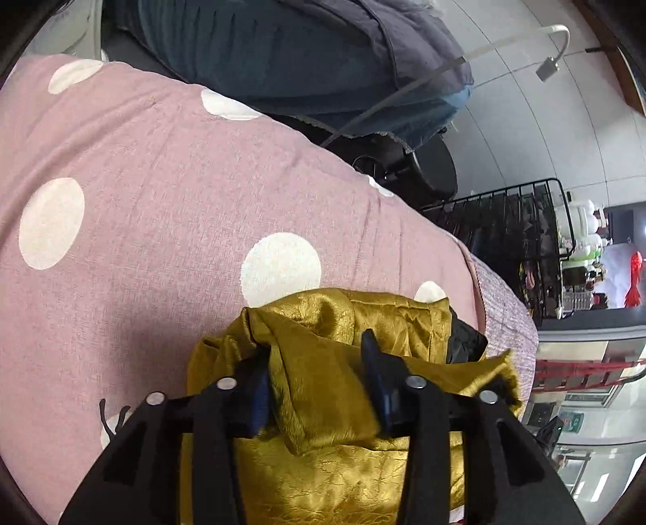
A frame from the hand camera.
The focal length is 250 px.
Q: Depth of the bed @ 162,202 from the viewer (centimeters)?
A: 15.7
Q: What distance is there between the bed @ 162,202 and the spot at 214,393 (centimeters)?
A: 15.5
Q: Give an estimate of the distance between the spot at 255,279 and the spot at 456,423. I need it in centimeters.
A: 16.7
